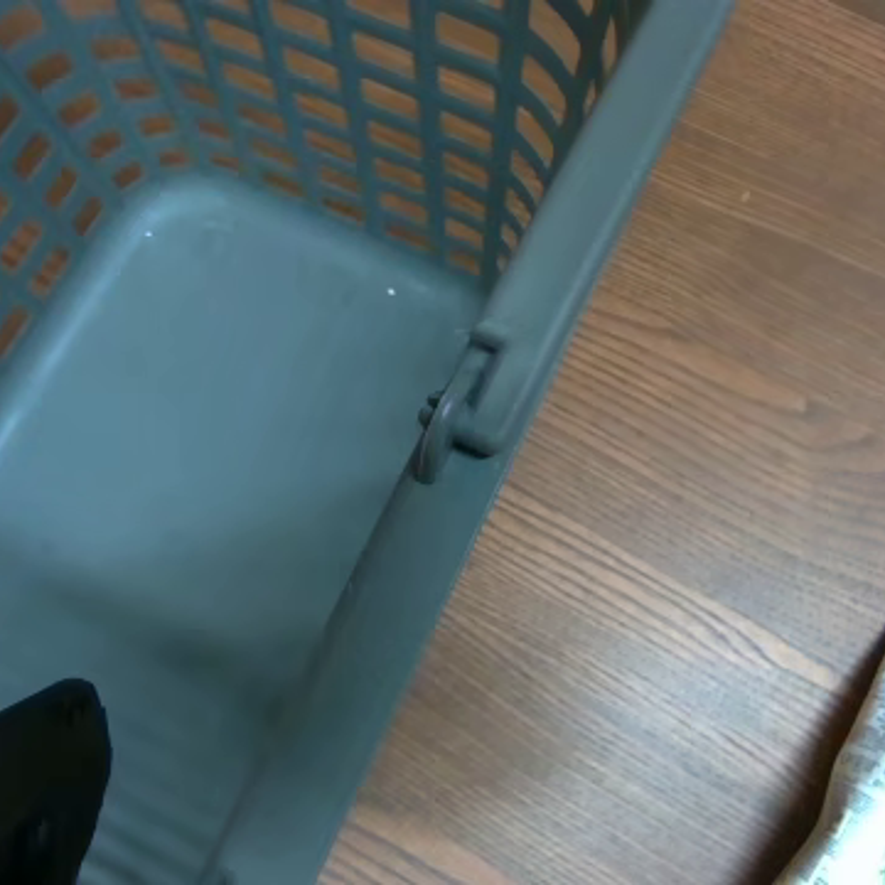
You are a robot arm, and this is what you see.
In the pointing direction, the distance still to close between the jaws and the basket located at (165, 247) is 14.0 inches.
The sideways correction needed to align the end effector with the basket located at (165, 247) is 7.4 inches to the left.
